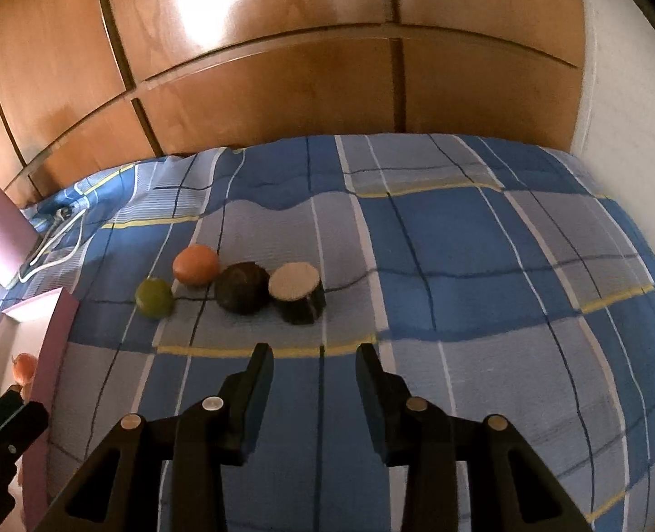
Input: Please determine how far apart pixel (286, 358) and pixel (510, 376) are. Answer in centimeters. Format: JSON
Output: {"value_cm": 14.0}
Input: Please determine how far apart pixel (381, 132) and pixel (228, 166) are. Answer in centimeters. Format: JSON
Output: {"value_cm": 22.6}
Input: Please determine how far apart pixel (394, 305) and pixel (464, 191) are. Answer in centimeters. Format: JSON
Output: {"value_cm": 16.0}
Input: Looking at this photo, is pixel (228, 166) or pixel (381, 132) farther from where the picture was taken? Format: JSON
Output: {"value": "pixel (381, 132)"}
Input: Which has more distance from the camera: pixel (464, 191) or pixel (394, 305)? Format: JSON
Output: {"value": "pixel (464, 191)"}
Input: Compute the depth of pixel (127, 360) in camera coordinates. Answer in centimeters. Format: JSON
Output: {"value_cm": 16.8}
Input: I want to know how far pixel (286, 358) is from the camera. Answer in centimeters. Format: JSON
Output: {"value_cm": 16.4}
